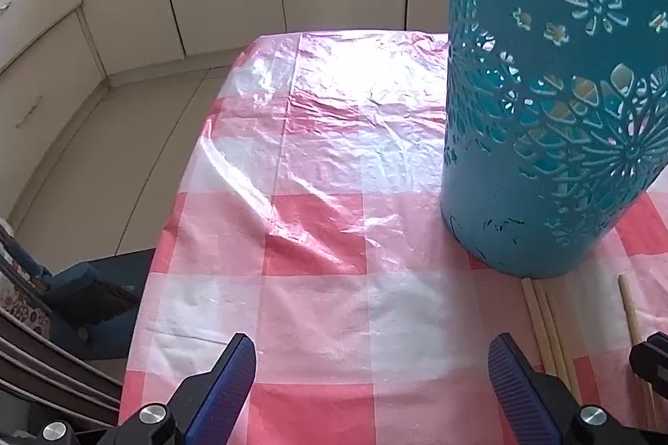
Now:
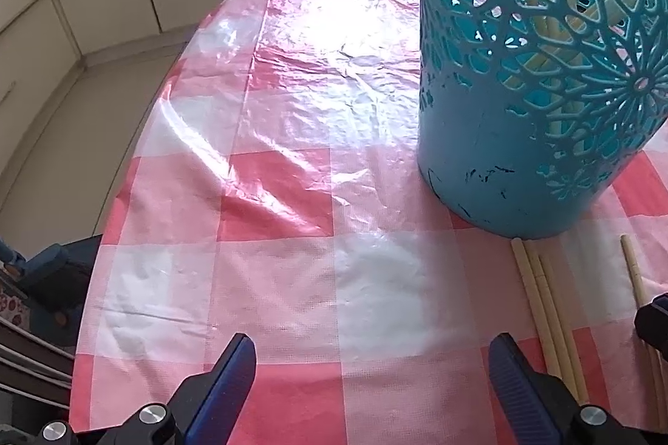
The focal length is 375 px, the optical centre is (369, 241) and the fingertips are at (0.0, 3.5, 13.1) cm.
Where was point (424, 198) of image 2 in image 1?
[446, 241]
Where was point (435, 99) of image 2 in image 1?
[459, 158]
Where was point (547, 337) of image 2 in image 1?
[550, 365]
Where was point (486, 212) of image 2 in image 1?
[500, 255]
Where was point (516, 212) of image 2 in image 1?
[526, 256]
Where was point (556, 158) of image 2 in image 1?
[560, 212]
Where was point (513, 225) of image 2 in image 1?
[523, 267]
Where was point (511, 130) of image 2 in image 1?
[523, 190]
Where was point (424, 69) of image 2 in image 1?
[450, 130]
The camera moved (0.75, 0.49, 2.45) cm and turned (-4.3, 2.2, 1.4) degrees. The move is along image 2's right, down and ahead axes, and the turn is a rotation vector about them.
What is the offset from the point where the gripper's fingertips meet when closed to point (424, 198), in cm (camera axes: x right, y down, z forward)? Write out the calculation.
Same point in image 1: (446, 241)
Lens distortion: too large to triangulate
Depth by eye ≈ 17.9 cm
Right of the camera = (x − centre x) × depth / focal length = (424 − 369) × 17.9 / 375 = 2.6 cm
Down from the camera = (y − centre y) × depth / focal length = (198 − 241) × 17.9 / 375 = -2.1 cm
From the fingertips = (right, down, depth) − fingertips = (2.6, -2.1, 17.9) − (0.0, 3.5, 13.1) = (2.6, -5.6, 4.8) cm
Would closing now pinch that exact spot? no
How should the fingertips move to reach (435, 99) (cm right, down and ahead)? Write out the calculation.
Same point in image 1: (459, 158)
Lens distortion: too large to triangulate
Depth by eye ≈ 13.8 cm
Right of the camera ≈ 2.6 cm
Down from the camera ≈ -5.5 cm
From the fingertips = (right, down, depth) − fingertips = (2.6, -5.5, 13.8) − (0.0, 3.5, 13.1) = (2.6, -9.0, 0.7) cm
Would closing now pinch that exact spot? no
